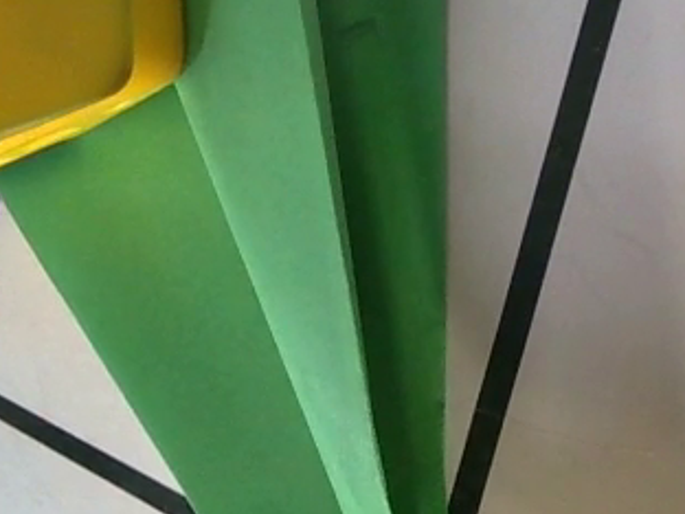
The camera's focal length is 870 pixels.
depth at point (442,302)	0.11 meters
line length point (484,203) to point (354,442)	0.03 meters
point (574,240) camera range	0.10 meters
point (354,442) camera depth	0.11 meters
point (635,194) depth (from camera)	0.10 meters
